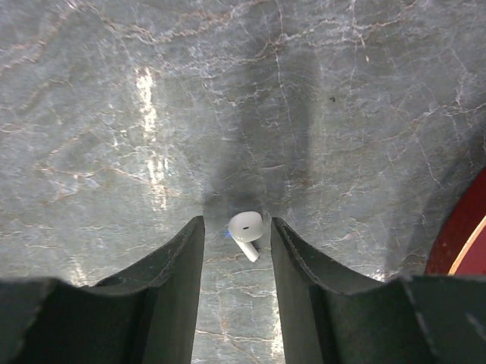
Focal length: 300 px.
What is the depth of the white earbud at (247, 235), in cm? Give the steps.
Actual span ≈ 1.6 cm
Opposite edges: (238, 243), (262, 225)
Apparent span = √((262 - 238)² + (243 - 225)²) = 30 px
Distance from the camera = focal length × actual span / apparent span = 300 × 1.6 / 30 = 16.0 cm
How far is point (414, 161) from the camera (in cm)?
14.1
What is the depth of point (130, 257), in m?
0.17
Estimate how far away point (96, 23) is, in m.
0.12
